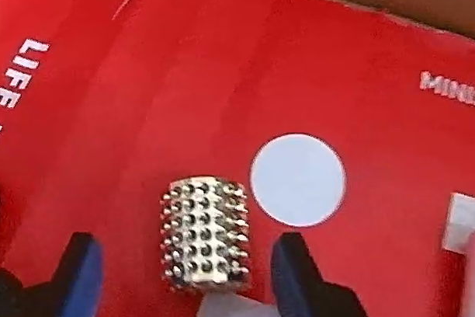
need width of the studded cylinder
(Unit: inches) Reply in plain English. For the studded cylinder, the width is 0.9 in.
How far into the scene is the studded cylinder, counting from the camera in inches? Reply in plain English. The studded cylinder appears at a camera distance of 5.1 in.
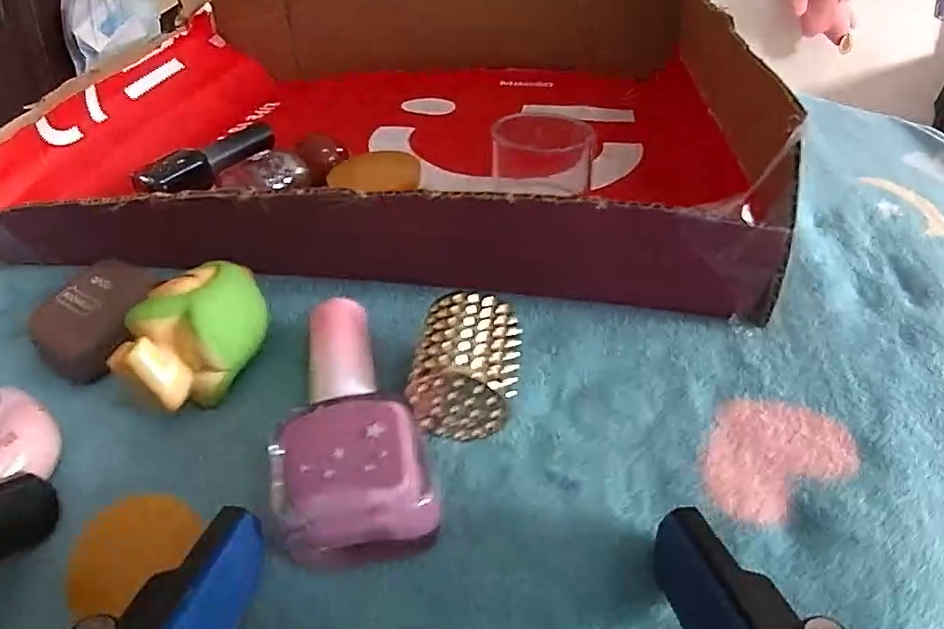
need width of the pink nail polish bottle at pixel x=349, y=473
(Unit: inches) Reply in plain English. For the pink nail polish bottle at pixel x=349, y=473, the width is 1.3 in.
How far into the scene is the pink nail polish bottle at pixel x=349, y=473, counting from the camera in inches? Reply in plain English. The pink nail polish bottle at pixel x=349, y=473 appears at a camera distance of 4.5 in.
